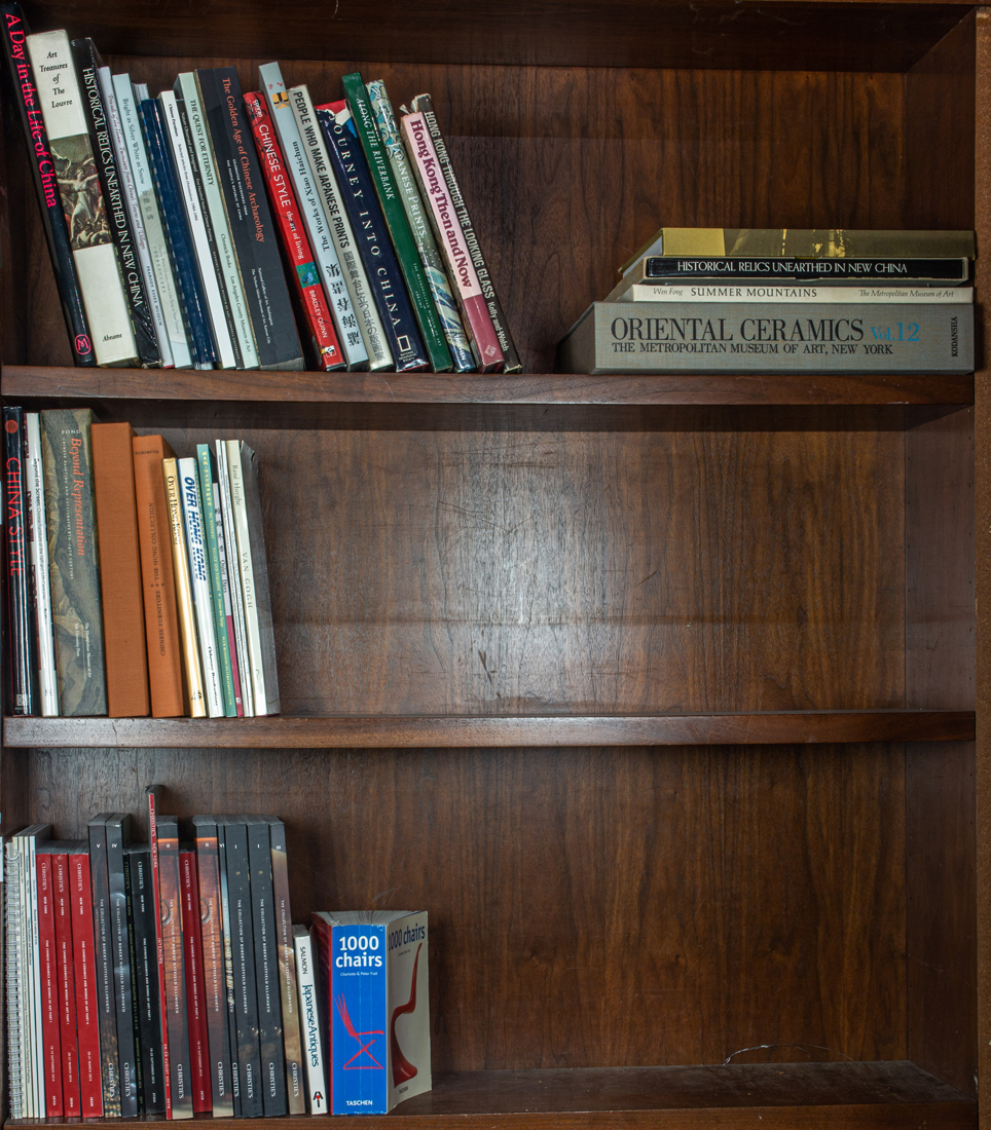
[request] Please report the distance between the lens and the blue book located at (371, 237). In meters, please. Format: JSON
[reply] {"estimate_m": 1.44}
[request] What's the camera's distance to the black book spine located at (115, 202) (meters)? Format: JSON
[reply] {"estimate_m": 1.42}
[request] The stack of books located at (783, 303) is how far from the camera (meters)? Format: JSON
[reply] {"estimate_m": 1.44}
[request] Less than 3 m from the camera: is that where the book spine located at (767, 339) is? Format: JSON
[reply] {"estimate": true}
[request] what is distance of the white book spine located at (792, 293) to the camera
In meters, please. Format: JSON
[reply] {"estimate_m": 1.44}
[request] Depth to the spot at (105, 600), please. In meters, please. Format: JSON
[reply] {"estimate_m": 1.41}
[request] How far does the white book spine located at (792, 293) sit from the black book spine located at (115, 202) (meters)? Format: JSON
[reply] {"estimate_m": 0.65}
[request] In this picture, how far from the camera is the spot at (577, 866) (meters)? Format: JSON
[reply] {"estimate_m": 1.59}
